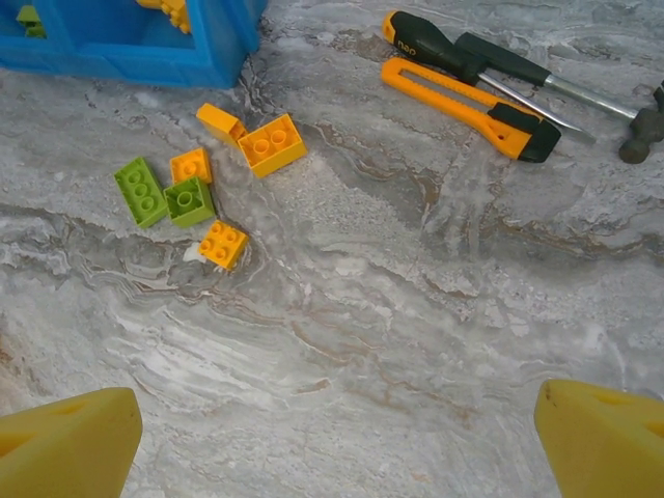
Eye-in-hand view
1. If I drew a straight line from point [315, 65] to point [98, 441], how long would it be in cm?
approximately 36.1 cm
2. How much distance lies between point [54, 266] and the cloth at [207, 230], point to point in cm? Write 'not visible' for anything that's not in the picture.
not visible
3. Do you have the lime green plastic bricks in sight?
yes
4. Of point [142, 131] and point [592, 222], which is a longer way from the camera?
point [142, 131]
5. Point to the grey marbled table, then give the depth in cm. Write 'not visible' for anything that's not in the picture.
[414, 311], 29.2 cm
